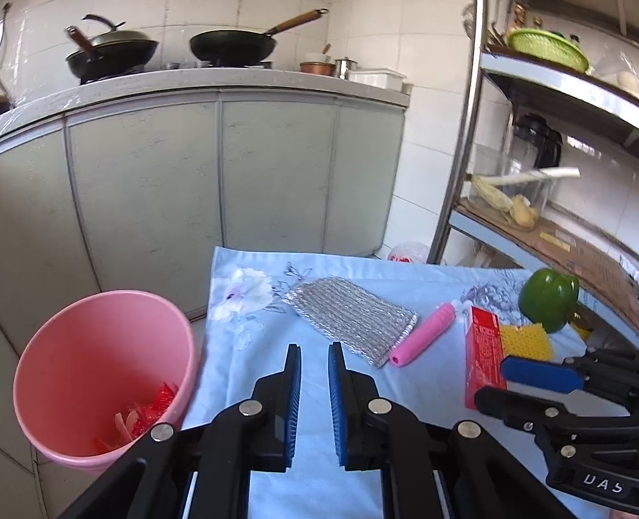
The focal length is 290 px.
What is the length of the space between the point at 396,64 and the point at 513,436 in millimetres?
1307

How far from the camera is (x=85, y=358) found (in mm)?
268

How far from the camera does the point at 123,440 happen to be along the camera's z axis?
0.272m

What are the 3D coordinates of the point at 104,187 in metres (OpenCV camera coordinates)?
(-0.512, -0.184, 0.539)

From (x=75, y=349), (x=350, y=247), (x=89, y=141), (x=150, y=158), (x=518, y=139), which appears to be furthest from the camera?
(x=350, y=247)

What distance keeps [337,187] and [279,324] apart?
0.820m

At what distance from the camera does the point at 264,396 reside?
0.082 m

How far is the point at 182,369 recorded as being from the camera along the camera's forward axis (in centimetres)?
30.3

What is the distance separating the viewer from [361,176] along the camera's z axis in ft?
3.559

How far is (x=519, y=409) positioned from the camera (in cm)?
10.4

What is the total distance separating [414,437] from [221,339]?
9.34 inches

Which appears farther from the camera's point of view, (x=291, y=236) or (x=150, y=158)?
(x=291, y=236)

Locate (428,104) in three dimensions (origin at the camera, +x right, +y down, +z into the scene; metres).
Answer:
(0.430, -0.621, 0.974)

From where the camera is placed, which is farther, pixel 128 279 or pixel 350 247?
pixel 350 247

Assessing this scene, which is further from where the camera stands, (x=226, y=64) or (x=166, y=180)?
(x=226, y=64)

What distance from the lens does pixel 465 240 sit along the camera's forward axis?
0.986m

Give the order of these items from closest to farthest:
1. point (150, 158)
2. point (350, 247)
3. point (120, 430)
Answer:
point (120, 430)
point (150, 158)
point (350, 247)

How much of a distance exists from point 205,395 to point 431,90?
1196 mm

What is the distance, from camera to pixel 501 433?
191mm

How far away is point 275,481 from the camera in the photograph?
0.515 ft

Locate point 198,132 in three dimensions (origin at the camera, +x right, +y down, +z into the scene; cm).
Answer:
(-30.4, -32.7, 63.9)

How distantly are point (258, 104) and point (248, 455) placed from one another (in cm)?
81.4

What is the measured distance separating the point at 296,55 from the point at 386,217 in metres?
0.954
